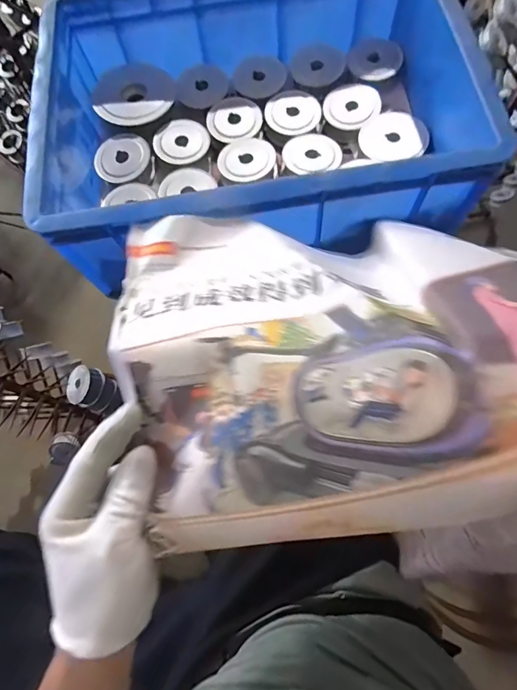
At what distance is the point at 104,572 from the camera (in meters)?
0.230

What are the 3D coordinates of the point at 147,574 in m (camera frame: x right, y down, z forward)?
(-0.071, 0.146, 0.255)

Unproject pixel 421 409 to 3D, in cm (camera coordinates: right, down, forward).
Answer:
(8.7, 3.5, 21.4)

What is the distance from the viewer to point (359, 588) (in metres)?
0.416

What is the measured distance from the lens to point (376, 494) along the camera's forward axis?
0.220 m

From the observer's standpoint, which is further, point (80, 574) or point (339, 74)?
point (339, 74)

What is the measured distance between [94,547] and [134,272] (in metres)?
0.191

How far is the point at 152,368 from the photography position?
266 millimetres

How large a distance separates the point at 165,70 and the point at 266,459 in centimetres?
50.2

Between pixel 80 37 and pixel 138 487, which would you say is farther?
pixel 80 37

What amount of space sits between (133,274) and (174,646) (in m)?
0.379

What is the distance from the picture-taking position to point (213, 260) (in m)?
0.311

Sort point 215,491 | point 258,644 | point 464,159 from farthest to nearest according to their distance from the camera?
point 258,644, point 464,159, point 215,491

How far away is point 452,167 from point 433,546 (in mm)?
338

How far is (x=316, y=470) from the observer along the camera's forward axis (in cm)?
22.6

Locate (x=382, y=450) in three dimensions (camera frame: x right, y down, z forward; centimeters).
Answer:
(6.7, 5.7, 21.7)

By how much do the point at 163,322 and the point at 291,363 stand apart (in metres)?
0.099

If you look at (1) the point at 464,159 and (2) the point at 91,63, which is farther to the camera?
(2) the point at 91,63

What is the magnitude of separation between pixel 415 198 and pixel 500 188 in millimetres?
578

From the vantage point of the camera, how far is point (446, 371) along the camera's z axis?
21.6cm

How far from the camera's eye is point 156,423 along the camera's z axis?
272 millimetres

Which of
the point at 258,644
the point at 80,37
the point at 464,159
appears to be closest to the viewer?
the point at 464,159

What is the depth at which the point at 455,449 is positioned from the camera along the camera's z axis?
8.22 inches
